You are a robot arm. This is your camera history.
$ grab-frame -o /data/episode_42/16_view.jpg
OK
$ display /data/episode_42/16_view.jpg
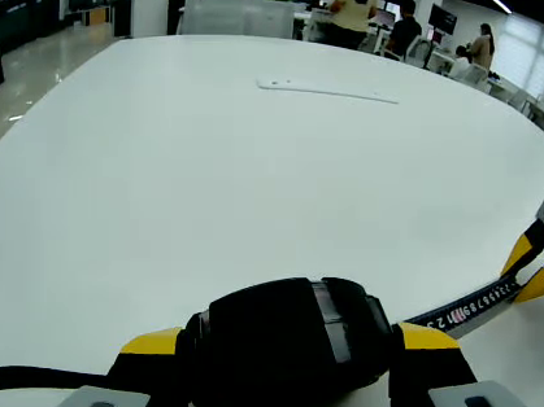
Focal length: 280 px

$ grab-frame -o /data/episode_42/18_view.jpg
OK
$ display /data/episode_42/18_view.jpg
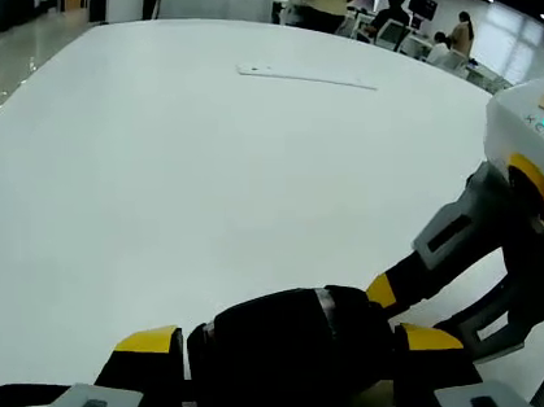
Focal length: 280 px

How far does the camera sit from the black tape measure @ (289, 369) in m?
0.072 metres
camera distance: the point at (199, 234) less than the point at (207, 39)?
yes
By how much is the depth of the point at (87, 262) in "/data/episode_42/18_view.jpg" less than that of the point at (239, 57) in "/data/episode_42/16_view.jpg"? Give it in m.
0.445 metres
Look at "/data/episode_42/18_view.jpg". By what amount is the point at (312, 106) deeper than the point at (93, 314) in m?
0.250 metres
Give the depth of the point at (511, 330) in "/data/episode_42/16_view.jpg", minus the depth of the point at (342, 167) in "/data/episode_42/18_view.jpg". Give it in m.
-0.138 metres
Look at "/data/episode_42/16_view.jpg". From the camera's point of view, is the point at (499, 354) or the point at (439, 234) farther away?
the point at (439, 234)
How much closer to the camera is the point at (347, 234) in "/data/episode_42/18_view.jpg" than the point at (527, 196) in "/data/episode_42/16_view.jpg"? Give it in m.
0.110 metres
